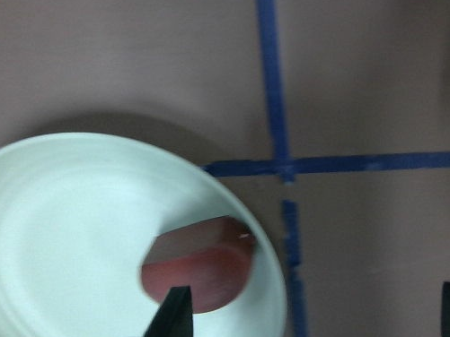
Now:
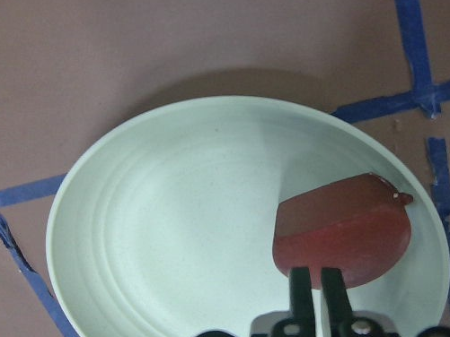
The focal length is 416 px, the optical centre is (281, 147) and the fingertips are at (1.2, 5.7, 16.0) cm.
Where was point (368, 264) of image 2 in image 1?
[210, 290]
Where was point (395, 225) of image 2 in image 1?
[235, 260]
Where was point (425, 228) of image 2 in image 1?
[266, 270]
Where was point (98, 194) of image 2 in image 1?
out of view
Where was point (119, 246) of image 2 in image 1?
[5, 246]
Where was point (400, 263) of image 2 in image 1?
[244, 297]
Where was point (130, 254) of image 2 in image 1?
[14, 256]
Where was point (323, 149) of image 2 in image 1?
[195, 192]
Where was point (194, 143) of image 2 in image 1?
[87, 168]
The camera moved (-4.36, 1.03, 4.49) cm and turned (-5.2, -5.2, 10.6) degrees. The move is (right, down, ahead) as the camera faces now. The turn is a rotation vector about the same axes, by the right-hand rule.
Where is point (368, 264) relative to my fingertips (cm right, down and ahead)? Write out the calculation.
In image 1: (210, 290)
Lens distortion: small
With the camera's turn undone = (210, 290) rotated by (5.2, 5.2, -10.6) degrees = (273, 255)
Shift in x = 273 - 368 = -95 px
Pixels from centre = 273 - 281 = -8 px
Depth = (focal length · move right - pixels from centre · move ahead) / shift = (416 · (-4.36) - (-8) · 4.49) / (-95) = (-1813.76 - (-35.92)) / (-95) = -1777.84 / (-95) = 18.7 cm
Right of the camera = (x - centre x) · depth / focal length = (368 - 281) · 18.7 / 416 = 3.9 cm
Down from the camera = (y - centre y) · depth / focal length = (264 - 147) · 18.7 / 416 = 5.3 cm
Offset = (right, down, depth) - fingertips = (3.9, 5.3, 18.7) - (1.2, 5.7, 16.0) = (2.7, -0.4, 2.7) cm
If I closed now, would that point be between the fingertips? no
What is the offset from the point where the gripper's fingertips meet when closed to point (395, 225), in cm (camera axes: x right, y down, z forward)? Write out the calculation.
In image 1: (235, 260)
Lens distortion: small
With the camera's turn undone = (235, 260) rotated by (5.2, 5.2, -10.6) degrees = (291, 223)
Shift in x = 291 - 395 = -104 px
Pixels from centre = 291 - 281 = 10 px
Depth = (focal length · move right - pixels from centre · move ahead) / shift = (416 · (-4.36) - 10 · 4.49) / (-104) = (-1813.76 - 44.9) / (-104) = -1858.66 / (-104) = 17.9 cm
Right of the camera = (x - centre x) · depth / focal length = (395 - 281) · 17.9 / 416 = 4.9 cm
Down from the camera = (y - centre y) · depth / focal length = (225 - 147) · 17.9 / 416 = 3.4 cm
Offset = (right, down, depth) - fingertips = (4.9, 3.4, 17.9) - (1.2, 5.7, 16.0) = (3.7, -2.3, 1.9) cm
If I closed now, would that point be between the fingertips? no
